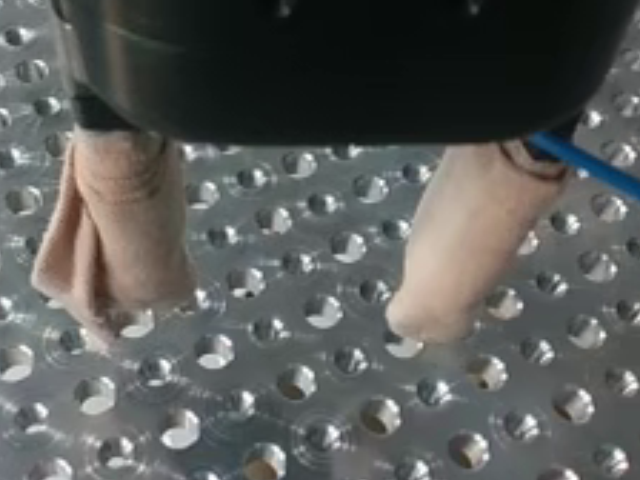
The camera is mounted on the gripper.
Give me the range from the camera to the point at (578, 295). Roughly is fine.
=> approximately 22 cm
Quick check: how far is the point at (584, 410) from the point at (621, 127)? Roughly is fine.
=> approximately 9 cm
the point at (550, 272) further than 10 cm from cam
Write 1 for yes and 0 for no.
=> 1
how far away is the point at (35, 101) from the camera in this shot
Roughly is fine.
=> approximately 23 cm
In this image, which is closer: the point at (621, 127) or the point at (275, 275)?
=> the point at (275, 275)
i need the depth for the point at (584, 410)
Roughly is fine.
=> approximately 21 cm
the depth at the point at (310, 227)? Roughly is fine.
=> approximately 22 cm
